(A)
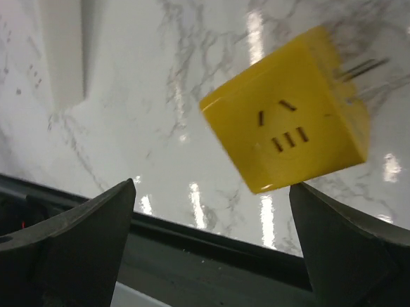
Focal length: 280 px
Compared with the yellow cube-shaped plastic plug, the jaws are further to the left in the image.
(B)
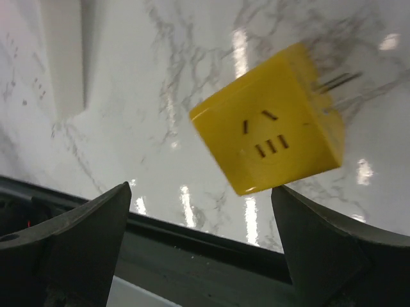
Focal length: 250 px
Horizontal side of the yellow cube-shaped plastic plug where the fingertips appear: left
